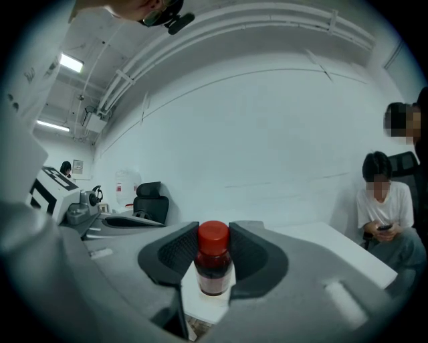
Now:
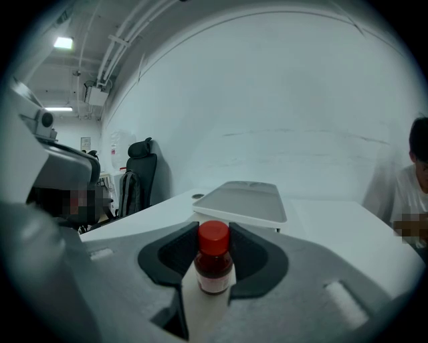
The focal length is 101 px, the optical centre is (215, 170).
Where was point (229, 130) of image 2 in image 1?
[229, 184]
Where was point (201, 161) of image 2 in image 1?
[208, 205]
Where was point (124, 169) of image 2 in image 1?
[130, 206]
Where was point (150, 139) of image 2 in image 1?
[159, 182]
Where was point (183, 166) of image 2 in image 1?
[192, 208]
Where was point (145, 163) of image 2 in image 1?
[155, 204]
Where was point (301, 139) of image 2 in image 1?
[277, 188]
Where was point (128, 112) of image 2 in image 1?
[131, 150]
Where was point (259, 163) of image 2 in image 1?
[250, 206]
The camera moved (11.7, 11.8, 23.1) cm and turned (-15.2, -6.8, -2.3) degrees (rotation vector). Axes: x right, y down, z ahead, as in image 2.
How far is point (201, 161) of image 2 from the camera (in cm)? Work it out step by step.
In image 1: (208, 205)
Lens distortion: small
Without the rotation = (208, 205) rotated by (15.2, 6.8, 2.3) degrees = (219, 177)
Shift in x = 219 − 201 = 18 px
Pixels from centre = 219 − 215 = 4 px
Depth = (focal length × move right − pixels from centre × move ahead) / shift = (101 × 11.7 − 4 × 23.1) / 18 = (1181.7 − 92.4) / 18 = 1089.3 / 18 = 60.5 cm
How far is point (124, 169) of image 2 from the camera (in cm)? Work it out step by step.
In image 1: (130, 206)
Lens distortion: too large to triangulate
Depth by eye ≈ 91.2 cm
